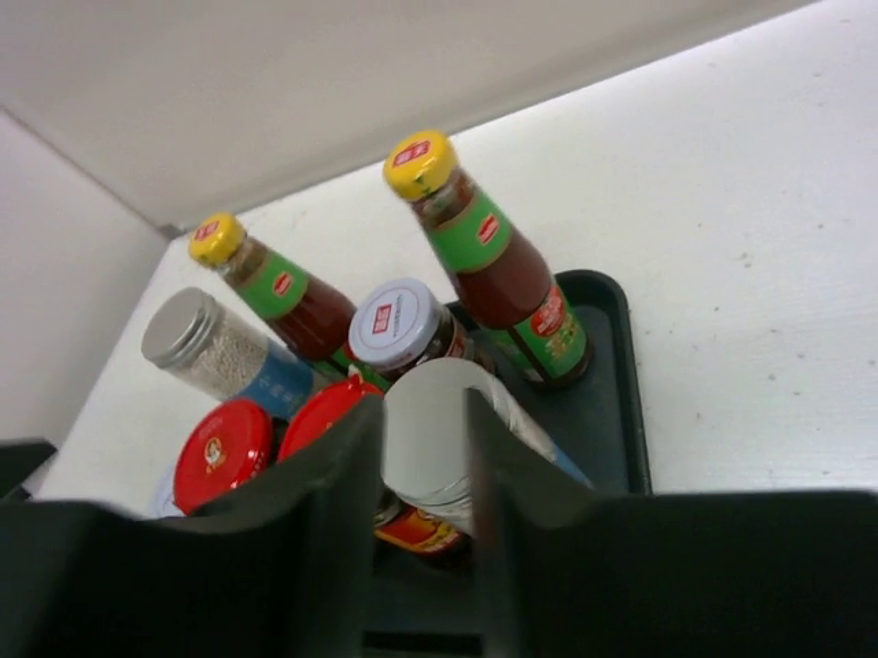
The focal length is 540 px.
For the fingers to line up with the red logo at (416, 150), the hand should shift 0.005 metres to the left.
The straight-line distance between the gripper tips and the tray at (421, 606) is 0.228 metres.
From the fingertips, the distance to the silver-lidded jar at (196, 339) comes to 0.248 metres.
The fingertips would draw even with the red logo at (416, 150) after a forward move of 0.132 metres.
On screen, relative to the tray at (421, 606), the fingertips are higher.
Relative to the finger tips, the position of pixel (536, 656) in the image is lower.
